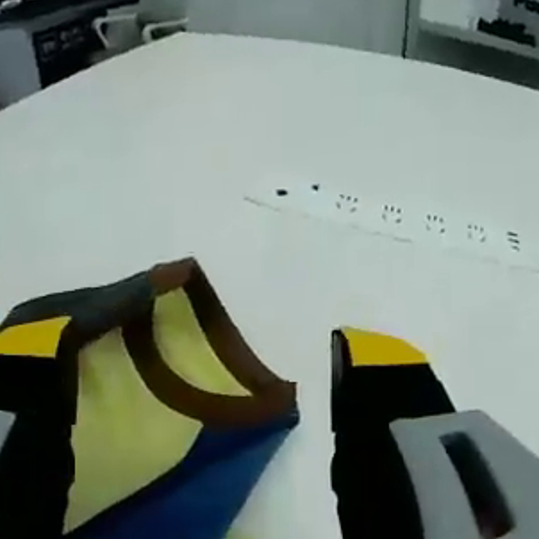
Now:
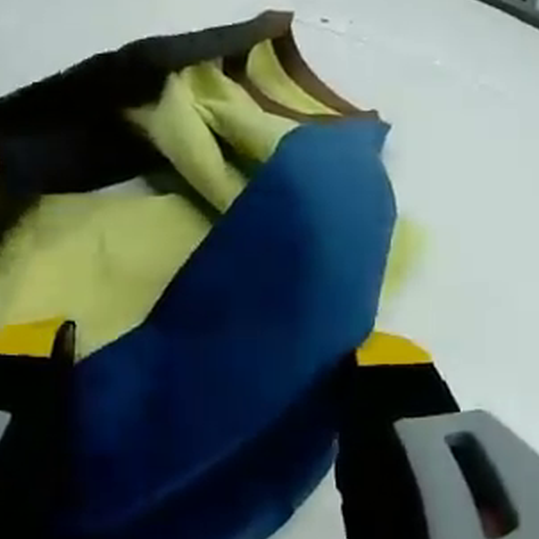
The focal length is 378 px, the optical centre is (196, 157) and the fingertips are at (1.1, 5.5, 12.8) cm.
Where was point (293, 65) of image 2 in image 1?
[210, 313]
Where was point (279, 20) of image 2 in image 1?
[174, 271]
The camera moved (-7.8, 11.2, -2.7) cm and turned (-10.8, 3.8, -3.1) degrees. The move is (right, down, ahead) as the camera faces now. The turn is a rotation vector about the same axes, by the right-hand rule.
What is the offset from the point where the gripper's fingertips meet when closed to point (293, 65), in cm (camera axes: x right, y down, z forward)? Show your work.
Same point in image 1: (210, 313)
Lens distortion: small
Corrected for the turn = (210, 313) rotated by (10.8, -3.8, 3.1) degrees = (179, 235)
Shift in y = 235 − 65 = 170 px
Pixels from centre = 235 − 157 = 78 px
Depth = (focal length × move down − pixels from centre × move ahead) / shift = (378 × 11.2 − 78 × (-2.7)) / 170 = (4233.6 − (-210.6)) / 170 = 4444.2 / 170 = 26.1 cm
Right of the camera ≈ 7.0 cm
Down from the camera ≈ -6.7 cm
From the fingertips = (right, down, depth) − fingertips = (7.0, -6.7, 26.1) − (1.1, 5.5, 12.8) = (5.9, -12.2, 13.3) cm
Between the fingers? no
